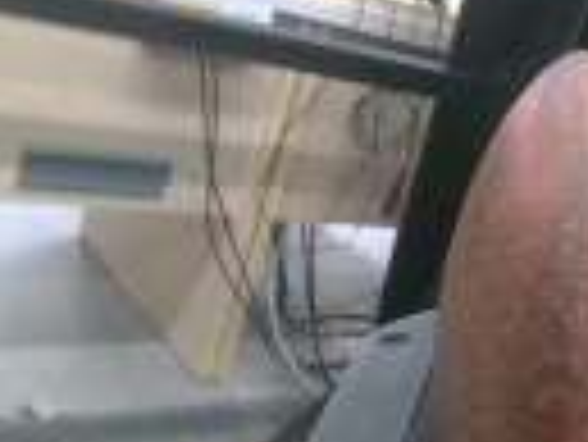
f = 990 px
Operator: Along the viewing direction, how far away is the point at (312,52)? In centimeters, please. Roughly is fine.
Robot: about 125 centimeters
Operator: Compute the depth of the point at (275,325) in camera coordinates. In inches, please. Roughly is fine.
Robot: about 78 inches
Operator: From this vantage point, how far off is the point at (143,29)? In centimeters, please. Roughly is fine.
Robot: about 115 centimeters
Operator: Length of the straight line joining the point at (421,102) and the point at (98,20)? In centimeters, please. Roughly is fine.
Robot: about 76 centimeters
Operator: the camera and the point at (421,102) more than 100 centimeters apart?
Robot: yes
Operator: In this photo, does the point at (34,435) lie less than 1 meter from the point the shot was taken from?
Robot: no
